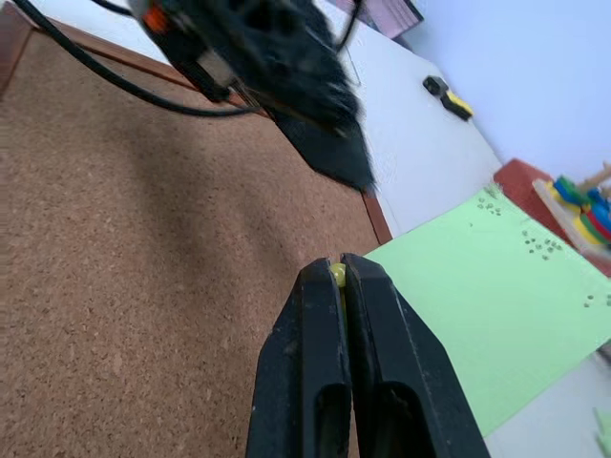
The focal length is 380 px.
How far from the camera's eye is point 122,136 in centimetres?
22.3

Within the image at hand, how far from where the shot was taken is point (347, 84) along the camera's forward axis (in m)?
0.12

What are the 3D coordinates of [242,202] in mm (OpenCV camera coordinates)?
(-38, -18, 249)

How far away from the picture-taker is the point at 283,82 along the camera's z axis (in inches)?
4.54

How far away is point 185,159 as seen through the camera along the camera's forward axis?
0.792ft

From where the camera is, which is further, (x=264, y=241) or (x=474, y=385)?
(x=264, y=241)

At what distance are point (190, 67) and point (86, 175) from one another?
0.261 ft

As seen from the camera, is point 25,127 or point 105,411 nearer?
point 105,411

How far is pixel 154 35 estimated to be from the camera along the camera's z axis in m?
0.17

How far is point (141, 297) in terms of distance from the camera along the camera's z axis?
0.17m

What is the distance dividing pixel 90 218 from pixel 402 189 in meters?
0.32

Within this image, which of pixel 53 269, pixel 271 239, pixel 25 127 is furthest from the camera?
pixel 271 239

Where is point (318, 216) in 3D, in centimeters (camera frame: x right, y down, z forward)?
(1.3, -1.0, 28.7)

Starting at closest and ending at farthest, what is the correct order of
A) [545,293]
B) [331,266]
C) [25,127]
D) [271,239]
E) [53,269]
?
1. [331,266]
2. [545,293]
3. [53,269]
4. [25,127]
5. [271,239]

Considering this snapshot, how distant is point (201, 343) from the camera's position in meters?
0.18

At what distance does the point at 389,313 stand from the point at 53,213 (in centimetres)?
16.8

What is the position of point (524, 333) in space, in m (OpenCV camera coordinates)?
(0.068, 0.031, 0.113)

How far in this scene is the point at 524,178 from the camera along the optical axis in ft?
1.87

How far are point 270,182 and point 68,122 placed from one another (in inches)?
5.16

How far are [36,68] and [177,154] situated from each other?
9.1cm

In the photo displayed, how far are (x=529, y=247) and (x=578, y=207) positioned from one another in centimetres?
49.4

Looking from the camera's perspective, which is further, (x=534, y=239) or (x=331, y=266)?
(x=534, y=239)

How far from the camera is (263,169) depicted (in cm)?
28.3
